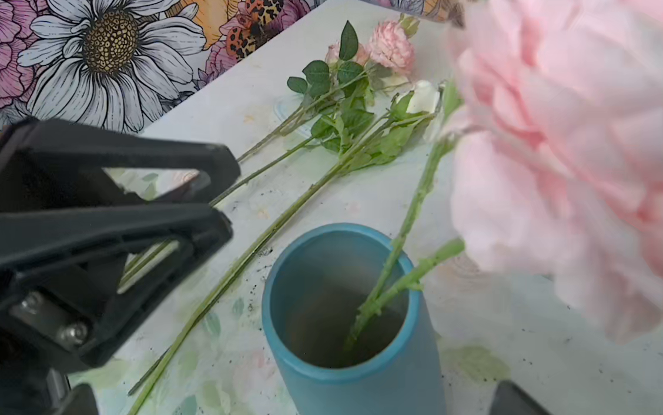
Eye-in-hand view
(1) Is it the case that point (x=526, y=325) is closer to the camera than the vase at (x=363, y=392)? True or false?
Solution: false
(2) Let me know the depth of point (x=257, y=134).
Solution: 592 mm
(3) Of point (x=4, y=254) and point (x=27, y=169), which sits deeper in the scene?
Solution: point (x=27, y=169)
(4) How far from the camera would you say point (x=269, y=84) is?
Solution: 662 mm
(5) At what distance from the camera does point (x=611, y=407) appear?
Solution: 329 mm
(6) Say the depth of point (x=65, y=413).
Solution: 79 mm
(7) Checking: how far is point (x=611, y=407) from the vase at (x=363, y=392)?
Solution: 265 mm
